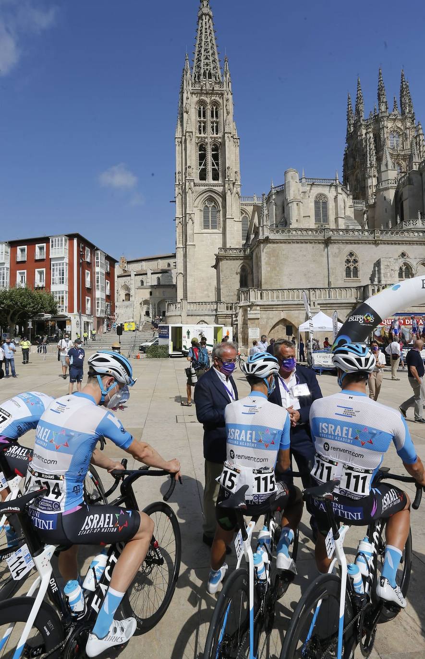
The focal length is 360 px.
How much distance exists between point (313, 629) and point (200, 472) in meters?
3.47

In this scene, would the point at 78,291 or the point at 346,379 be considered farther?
the point at 78,291

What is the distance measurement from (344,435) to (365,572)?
2.59 feet

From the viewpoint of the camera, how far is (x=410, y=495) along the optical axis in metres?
4.46

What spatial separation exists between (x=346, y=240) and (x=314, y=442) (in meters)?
33.5

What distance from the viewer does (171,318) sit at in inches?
1423

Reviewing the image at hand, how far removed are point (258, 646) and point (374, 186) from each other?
195 ft

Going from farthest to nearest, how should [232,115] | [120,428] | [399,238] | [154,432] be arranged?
[232,115]
[399,238]
[154,432]
[120,428]

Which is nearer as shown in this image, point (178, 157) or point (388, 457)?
point (388, 457)

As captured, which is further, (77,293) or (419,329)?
(77,293)

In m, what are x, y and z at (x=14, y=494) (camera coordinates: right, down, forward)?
(-1.64, 1.36, 2.99)

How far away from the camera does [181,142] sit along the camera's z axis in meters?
49.0

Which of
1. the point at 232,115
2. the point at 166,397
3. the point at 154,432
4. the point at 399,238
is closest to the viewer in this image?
the point at 154,432

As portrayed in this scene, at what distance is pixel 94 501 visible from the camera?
12.2ft

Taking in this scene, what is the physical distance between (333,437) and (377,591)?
3.10 ft

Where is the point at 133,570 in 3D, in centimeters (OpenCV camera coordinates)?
(-46, 141, 212)

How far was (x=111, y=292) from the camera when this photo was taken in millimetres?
64188

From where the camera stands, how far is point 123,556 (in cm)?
214

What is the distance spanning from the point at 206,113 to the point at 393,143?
101ft

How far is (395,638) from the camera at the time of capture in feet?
7.88

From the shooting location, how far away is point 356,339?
29.5 ft

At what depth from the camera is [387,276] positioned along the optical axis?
98.8 feet

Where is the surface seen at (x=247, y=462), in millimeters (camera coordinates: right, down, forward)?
(237, 909, 2477)
